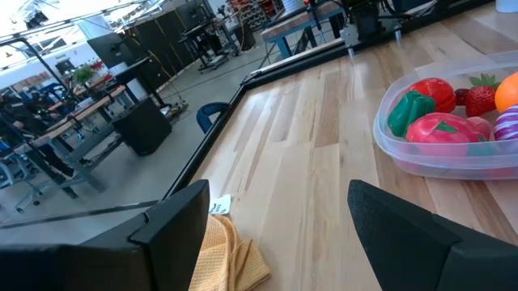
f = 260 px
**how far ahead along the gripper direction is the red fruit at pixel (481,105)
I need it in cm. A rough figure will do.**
18

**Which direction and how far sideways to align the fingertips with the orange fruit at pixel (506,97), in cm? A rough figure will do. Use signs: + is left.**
-22

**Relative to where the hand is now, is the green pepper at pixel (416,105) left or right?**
right

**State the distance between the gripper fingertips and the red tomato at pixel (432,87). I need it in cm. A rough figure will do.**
27

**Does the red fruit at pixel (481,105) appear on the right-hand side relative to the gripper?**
yes

